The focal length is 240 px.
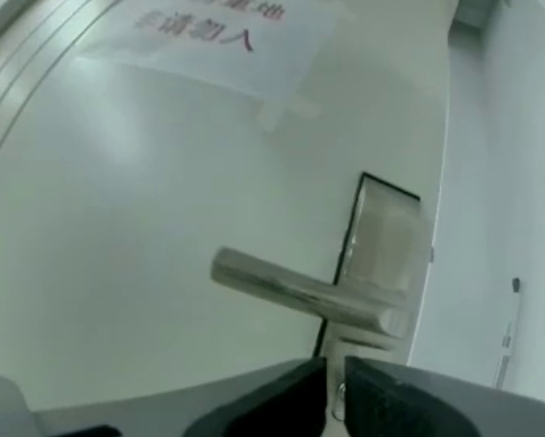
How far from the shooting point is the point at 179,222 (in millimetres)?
213

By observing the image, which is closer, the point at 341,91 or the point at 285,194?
the point at 285,194

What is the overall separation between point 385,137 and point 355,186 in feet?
0.261

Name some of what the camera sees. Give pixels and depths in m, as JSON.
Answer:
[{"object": "door handle", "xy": [300, 286], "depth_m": 0.136}, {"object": "key", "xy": [338, 390], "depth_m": 0.168}, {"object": "white door", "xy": [146, 192], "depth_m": 0.219}]

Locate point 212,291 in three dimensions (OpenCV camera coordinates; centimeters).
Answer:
(-5.2, 6.0, 19.9)

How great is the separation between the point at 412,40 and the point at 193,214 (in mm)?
435

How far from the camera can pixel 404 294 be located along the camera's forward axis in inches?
7.90

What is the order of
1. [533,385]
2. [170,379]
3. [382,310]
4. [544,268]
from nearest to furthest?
[382,310], [170,379], [533,385], [544,268]

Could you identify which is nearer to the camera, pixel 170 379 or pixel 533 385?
pixel 170 379

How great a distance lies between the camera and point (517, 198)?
390 mm

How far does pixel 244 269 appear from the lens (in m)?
0.136

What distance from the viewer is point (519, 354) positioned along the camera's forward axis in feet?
0.868

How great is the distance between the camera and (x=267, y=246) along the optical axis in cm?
21.1

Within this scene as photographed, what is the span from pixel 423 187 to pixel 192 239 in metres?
0.248

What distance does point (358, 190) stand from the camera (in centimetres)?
23.0

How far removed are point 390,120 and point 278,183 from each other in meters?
0.163

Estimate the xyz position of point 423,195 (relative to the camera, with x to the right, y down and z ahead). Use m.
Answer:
(0.168, -0.030, 0.233)

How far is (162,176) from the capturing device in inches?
8.79
